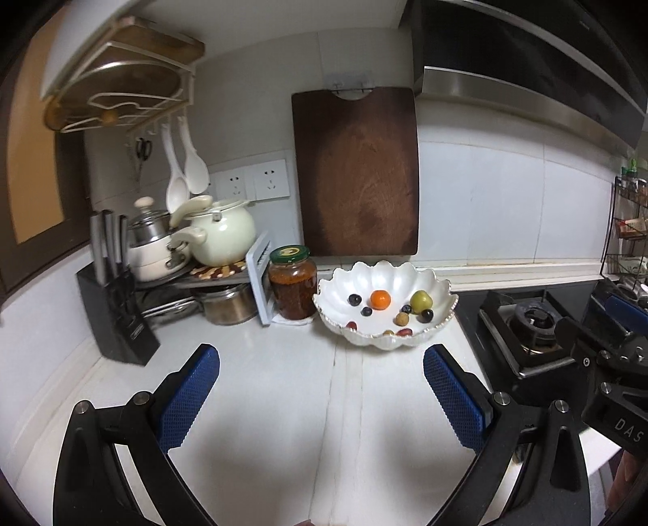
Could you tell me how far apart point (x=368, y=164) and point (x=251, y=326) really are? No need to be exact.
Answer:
~43cm
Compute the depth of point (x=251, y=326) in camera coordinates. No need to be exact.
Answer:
~53cm
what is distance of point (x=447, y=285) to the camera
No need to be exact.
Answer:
~47cm
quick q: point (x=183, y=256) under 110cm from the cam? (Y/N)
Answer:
Y
